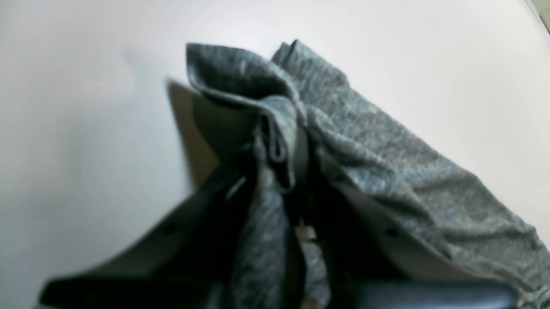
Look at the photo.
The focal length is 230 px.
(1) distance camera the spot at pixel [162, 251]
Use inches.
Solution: Approximately 2.2 inches
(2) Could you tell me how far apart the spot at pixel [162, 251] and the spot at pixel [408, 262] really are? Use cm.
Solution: Approximately 5.8 centimetres
